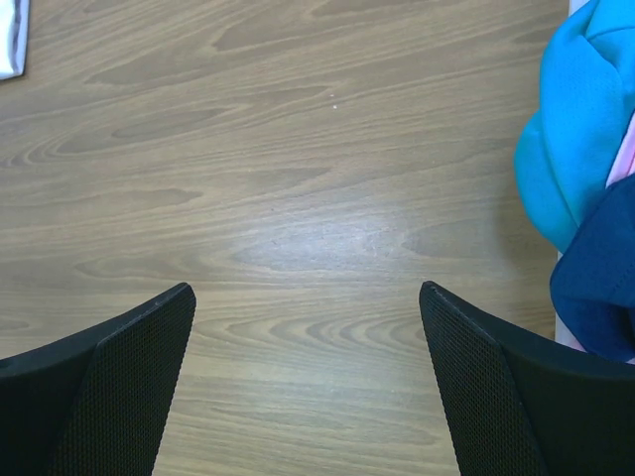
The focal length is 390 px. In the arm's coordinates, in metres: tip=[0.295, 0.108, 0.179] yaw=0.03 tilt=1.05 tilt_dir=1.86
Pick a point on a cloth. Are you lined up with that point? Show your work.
Cloth: pixel (570, 141)
Where the gripper would land if it went straight down: (398, 289)
Offset right in the image ≈ 0.097 m
Offset up in the image ≈ 0.055 m
Image right, in the arm's axes = (cos(yaw), sin(yaw)) = (cos(0.03), sin(0.03)) = (1.000, 0.030)
Image up, in the arm's axes = (-sin(yaw), cos(yaw)) = (-0.030, 1.000)
Move = offset right · image right + offset up · image up = 0.097 · (1.000, 0.030) + 0.055 · (-0.030, 1.000) = (0.095, 0.058) m
Target = tip + move = (0.295, 0.108) + (0.095, 0.058) = (0.390, 0.166) m
Distance to move = √(0.095² + 0.058²) = 0.111 m
Lined up (within 0.02 m)? 0.111 ≥ 0.02, so no
